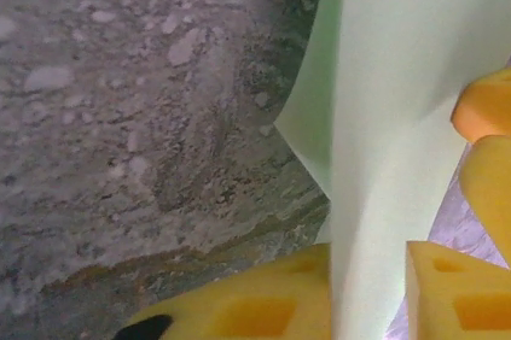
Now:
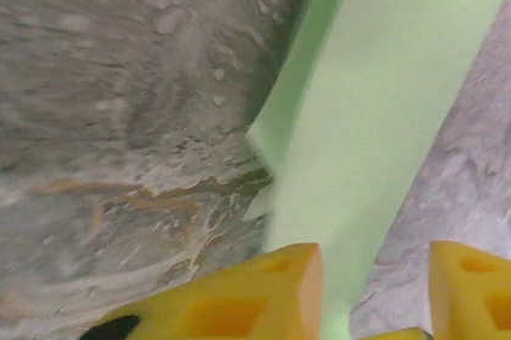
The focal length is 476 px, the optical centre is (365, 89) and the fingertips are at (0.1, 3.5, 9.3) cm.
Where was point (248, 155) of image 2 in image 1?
[308, 180]
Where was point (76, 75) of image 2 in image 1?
[70, 143]
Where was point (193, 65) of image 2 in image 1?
[227, 96]
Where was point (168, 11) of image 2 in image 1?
[179, 34]
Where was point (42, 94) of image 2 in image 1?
[30, 177]
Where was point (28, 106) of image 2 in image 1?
[15, 196]
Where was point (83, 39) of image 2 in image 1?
[67, 95]
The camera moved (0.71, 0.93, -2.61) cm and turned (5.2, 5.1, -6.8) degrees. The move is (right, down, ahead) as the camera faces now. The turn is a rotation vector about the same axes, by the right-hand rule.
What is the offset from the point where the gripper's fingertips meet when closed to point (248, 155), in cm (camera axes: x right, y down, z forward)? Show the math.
Same point in image 1: (308, 180)
Lens distortion: small
Without the rotation = (308, 180) rotated by (-5.2, -5.1, 6.8) degrees = (249, 217)
Disparity in y = 217 - 155 = 62 px
Pixels from centre = 217 - 89 = 128 px
Depth = (focal length · move down - pixels from centre · move ahead) / disparity = (476 · 0.93 - 128 · (-2.61)) / 62 = (442.68 - (-334.08)) / 62 = 776.76 / 62 = 12.5 cm
Right of the camera = (x - centre x) · depth / focal length = (248 - 365) · 12.5 / 476 = -3.1 cm
Down from the camera = (y - centre y) · depth / focal length = (155 - 89) · 12.5 / 476 = 1.7 cm
From the fingertips = (right, down, depth) - fingertips = (-3.1, 1.7, 12.5) - (0.1, 3.5, 9.3) = (-3.2, -1.8, 3.2) cm
If I closed now, would that point be between the fingertips? no
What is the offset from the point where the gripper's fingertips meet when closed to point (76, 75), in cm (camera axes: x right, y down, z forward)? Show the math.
Same point in image 1: (70, 143)
Lens distortion: small
Without the rotation = (70, 143) rotated by (-5.2, -5.1, 6.8) degrees = (-4, 151)
Disparity in x = -4 - 76 = -80 px
Pixels from centre = -4 - 365 = -369 px
Depth = (focal length · move right - pixels from centre · move ahead) / disparity = (476 · 0.71 - (-369) · (-2.61)) / (-80) = (337.96 - 963.09) / (-80) = -625.13 / (-80) = 7.8 cm
Right of the camera = (x - centre x) · depth / focal length = (76 - 365) · 7.8 / 476 = -4.7 cm
Down from the camera = (y - centre y) · depth / focal length = (75 - 89) · 7.8 / 476 = -0.2 cm
From the fingertips = (right, down, depth) - fingertips = (-4.7, -0.2, 7.8) - (0.1, 3.5, 9.3) = (-4.8, -3.7, -1.5) cm
If I closed now, would that point be between the fingertips? no
